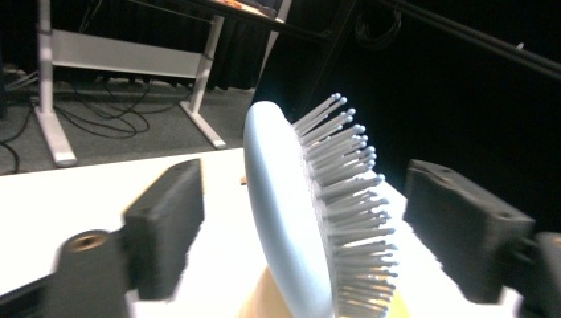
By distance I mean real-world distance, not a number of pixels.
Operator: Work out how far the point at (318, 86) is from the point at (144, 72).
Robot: 0.90 meters
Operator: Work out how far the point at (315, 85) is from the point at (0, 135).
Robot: 1.34 meters
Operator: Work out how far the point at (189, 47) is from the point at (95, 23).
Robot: 0.46 meters
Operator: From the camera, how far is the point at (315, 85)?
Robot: 1.41 meters
